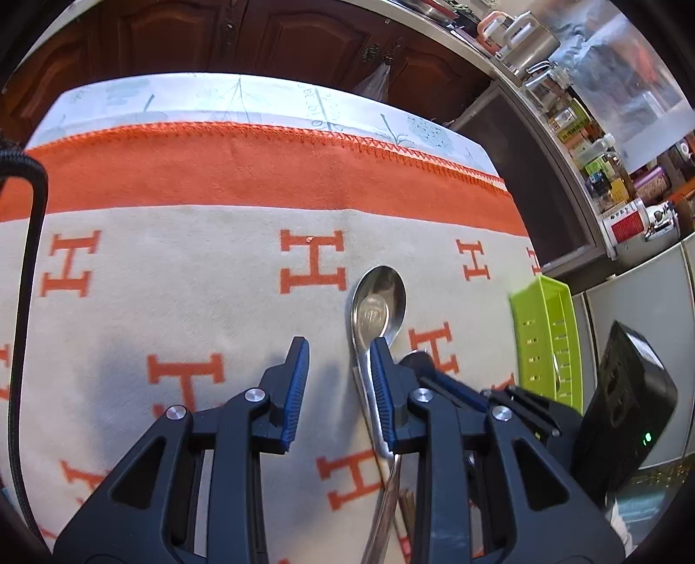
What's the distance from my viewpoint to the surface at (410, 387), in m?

Approx. 0.084 metres.

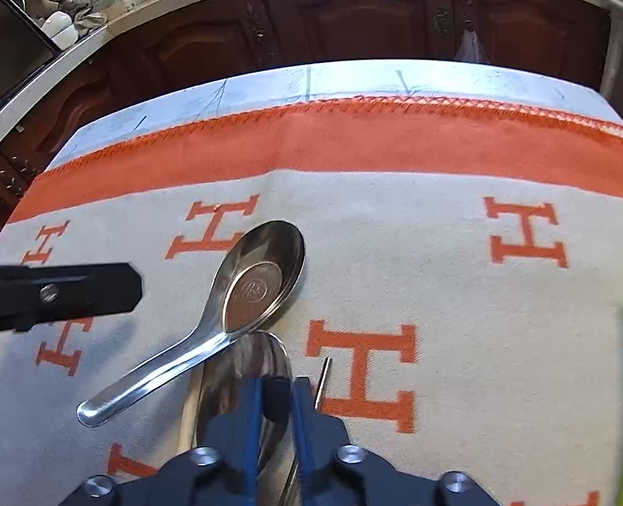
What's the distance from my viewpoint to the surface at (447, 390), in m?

Approx. 0.119 metres.

